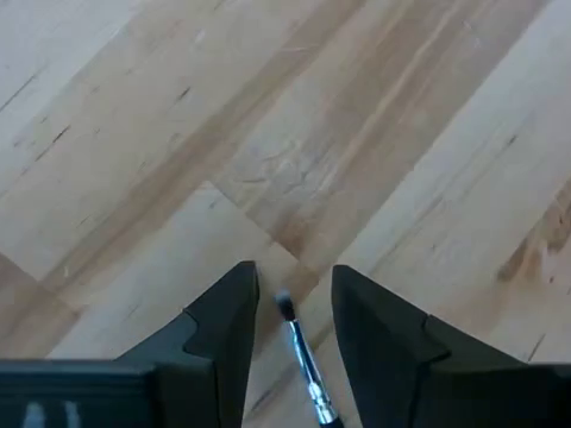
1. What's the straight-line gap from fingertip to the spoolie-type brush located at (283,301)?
About 0.9 cm.
